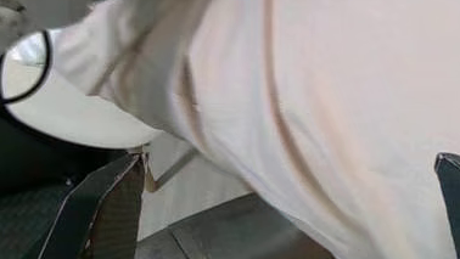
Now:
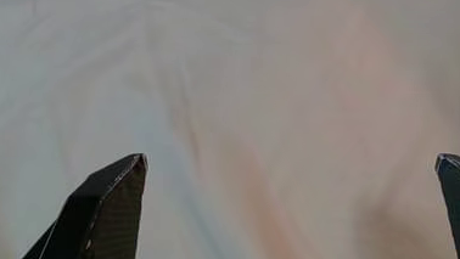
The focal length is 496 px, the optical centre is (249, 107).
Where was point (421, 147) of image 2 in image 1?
out of view
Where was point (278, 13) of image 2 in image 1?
out of view
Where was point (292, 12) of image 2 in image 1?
out of view
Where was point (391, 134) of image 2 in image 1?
out of view
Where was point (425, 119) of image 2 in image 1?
out of view
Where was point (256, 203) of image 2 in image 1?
out of view
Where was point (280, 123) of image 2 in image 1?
out of view
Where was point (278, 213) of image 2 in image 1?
out of view
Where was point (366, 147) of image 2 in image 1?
out of view
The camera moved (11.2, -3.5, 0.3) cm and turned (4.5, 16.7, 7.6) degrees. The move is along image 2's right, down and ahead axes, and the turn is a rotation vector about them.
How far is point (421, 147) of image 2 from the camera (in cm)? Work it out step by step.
In image 1: out of view, so can't triangulate
Depth ≈ 19.7 cm
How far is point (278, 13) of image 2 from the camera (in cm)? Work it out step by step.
In image 1: out of view, so can't triangulate
Depth ≈ 24.9 cm
